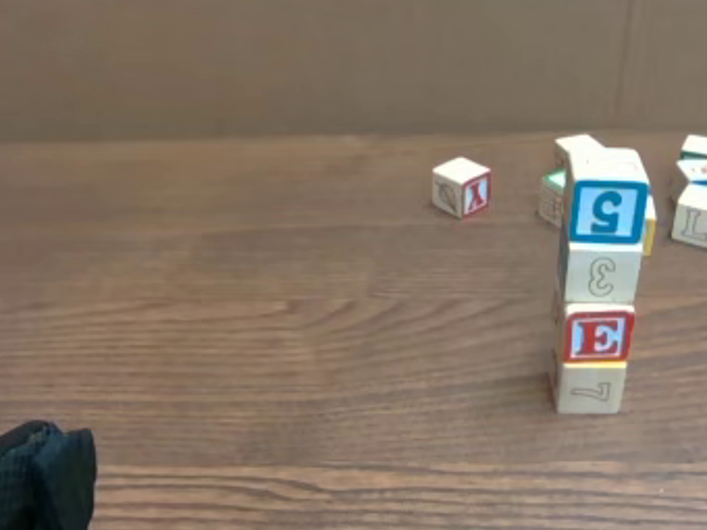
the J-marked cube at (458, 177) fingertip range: 38.4 cm
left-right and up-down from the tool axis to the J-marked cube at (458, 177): 3.7 cm right, 10.7 cm down
